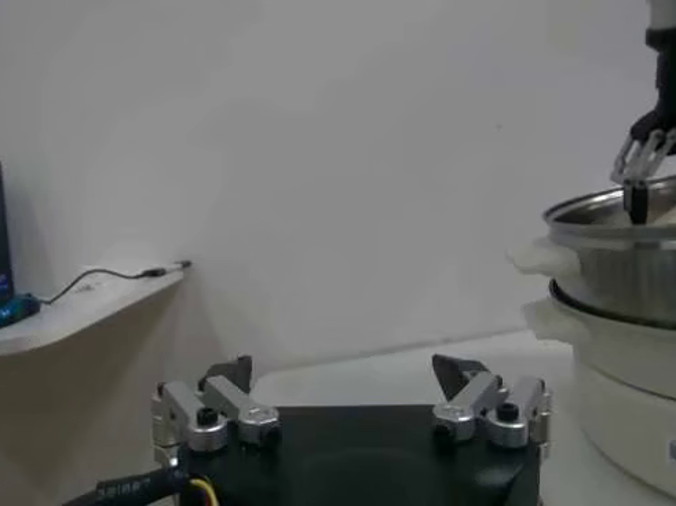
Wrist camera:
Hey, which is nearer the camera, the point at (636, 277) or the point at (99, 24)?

The point at (636, 277).

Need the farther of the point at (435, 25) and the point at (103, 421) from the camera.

The point at (103, 421).

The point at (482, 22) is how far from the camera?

67.3 cm.

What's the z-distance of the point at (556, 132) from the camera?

68.7 cm.

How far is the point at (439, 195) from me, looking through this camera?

71.9 cm.

